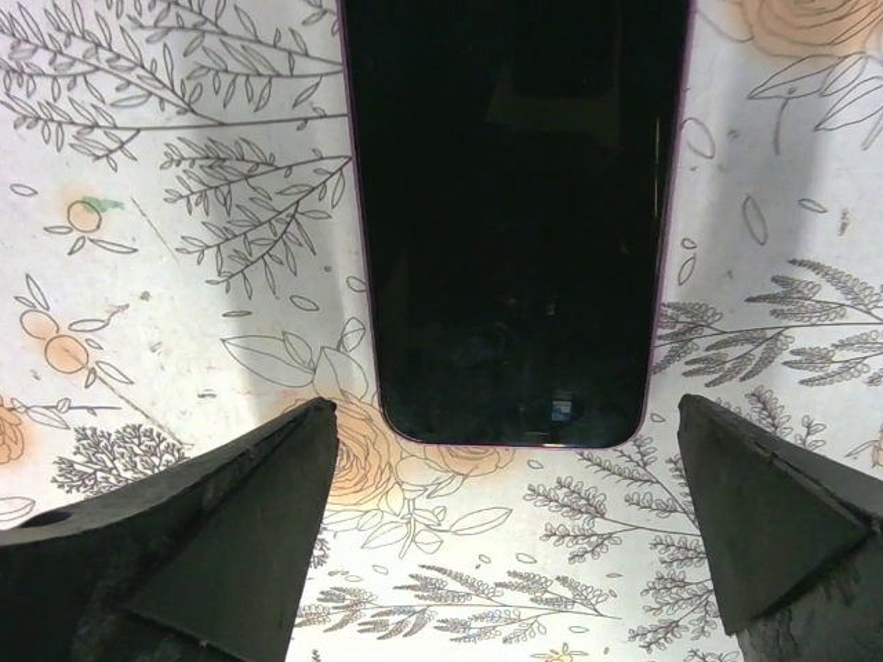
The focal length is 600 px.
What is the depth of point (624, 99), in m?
0.12
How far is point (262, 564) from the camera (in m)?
0.10
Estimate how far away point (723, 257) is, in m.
0.15
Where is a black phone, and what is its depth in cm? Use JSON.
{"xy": [515, 93], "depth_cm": 12.4}
